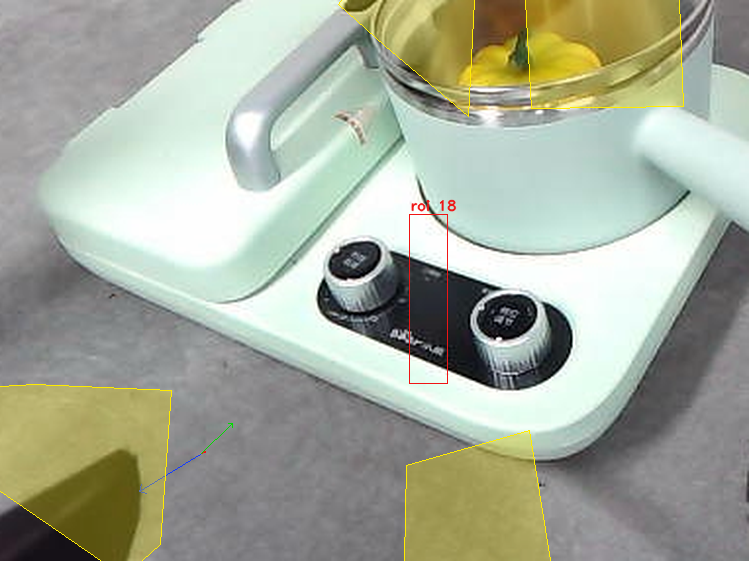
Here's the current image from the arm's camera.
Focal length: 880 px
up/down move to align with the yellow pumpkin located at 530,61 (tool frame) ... Up: 6 mm.
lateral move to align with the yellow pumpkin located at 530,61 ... Right: 45 mm.
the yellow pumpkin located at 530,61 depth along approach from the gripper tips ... 346 mm.
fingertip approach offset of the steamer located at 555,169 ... 267 mm.
